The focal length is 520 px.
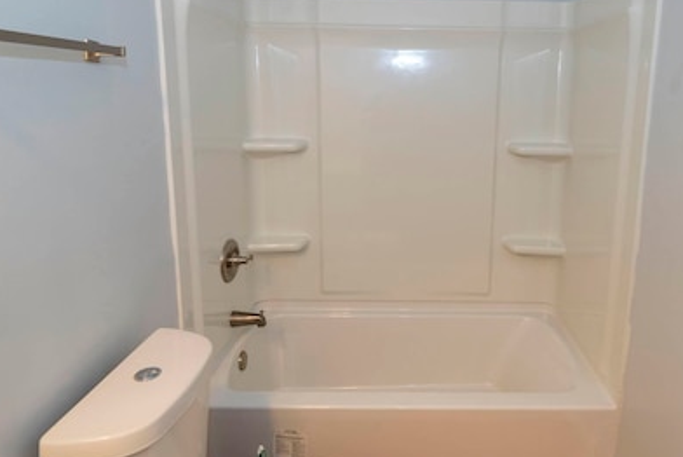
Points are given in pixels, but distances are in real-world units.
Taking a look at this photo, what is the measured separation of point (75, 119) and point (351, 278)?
141 cm

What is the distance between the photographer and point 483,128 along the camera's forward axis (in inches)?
82.6

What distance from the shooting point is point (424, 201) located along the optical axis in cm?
221

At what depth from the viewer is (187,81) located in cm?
157

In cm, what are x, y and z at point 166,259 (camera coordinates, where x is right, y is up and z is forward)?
(-47, -8, 154)

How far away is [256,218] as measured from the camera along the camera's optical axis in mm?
2321

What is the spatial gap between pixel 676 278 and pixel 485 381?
3.95 ft

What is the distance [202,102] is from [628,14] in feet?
4.41

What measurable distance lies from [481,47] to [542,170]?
58cm

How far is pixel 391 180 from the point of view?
2199 millimetres

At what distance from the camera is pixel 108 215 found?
4.14 ft

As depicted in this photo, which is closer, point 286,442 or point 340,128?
point 286,442

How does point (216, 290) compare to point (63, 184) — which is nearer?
point (63, 184)

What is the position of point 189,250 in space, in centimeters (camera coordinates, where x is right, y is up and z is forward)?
(-44, -6, 166)

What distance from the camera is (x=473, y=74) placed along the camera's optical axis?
2.04 meters

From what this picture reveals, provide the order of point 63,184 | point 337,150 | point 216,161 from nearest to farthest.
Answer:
point 63,184
point 216,161
point 337,150

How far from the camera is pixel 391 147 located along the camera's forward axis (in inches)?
85.1

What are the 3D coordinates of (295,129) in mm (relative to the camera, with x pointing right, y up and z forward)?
(-183, 419, 2204)

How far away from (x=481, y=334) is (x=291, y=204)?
1.00m

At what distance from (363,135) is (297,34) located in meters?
0.49

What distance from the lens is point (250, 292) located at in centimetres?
232

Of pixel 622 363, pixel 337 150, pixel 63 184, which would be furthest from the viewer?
pixel 337 150

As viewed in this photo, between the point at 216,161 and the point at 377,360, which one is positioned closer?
the point at 216,161
